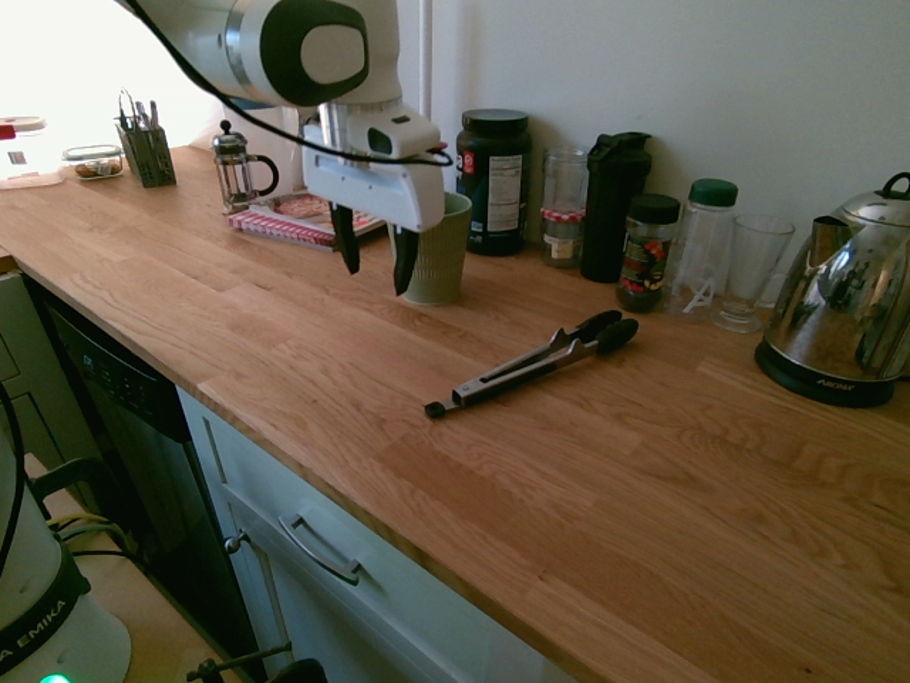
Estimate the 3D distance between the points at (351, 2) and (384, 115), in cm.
10.3
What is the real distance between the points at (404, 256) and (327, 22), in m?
0.253
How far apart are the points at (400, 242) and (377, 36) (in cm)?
20.5
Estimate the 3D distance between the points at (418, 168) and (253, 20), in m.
0.189
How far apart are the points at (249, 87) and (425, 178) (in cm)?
18.0
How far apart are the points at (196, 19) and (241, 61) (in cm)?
6.6
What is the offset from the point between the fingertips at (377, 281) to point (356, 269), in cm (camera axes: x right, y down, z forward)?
-3.1, -1.7, 2.0
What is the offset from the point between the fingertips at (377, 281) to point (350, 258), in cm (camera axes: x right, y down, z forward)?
-3.5, -3.0, 0.5
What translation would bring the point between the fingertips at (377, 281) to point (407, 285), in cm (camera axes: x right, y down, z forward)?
4.0, 0.8, -2.7
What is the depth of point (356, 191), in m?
0.634
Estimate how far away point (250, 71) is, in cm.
47.6
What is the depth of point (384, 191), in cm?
60.4
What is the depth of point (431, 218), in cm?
59.4
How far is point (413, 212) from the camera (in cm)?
58.8
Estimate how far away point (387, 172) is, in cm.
59.2
